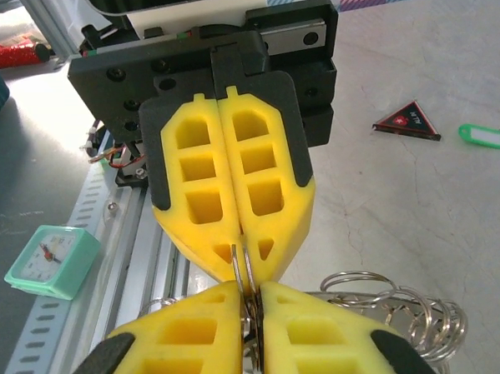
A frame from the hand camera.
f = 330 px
Suppose the teal clock gets flicked horizontally so it leaves the picture as soon as possible. Does it go left or right? Left.
To close the gap between the teal clock and the dark triangular tag at pixel (410, 122) by moving only the teal clock, which way should the arm slide it in the image, right or left? Right.
If this photo were placed immediately to the right of another photo, would the dark triangular tag at pixel (410, 122) be closer to the join than to this photo's outer edge? No.
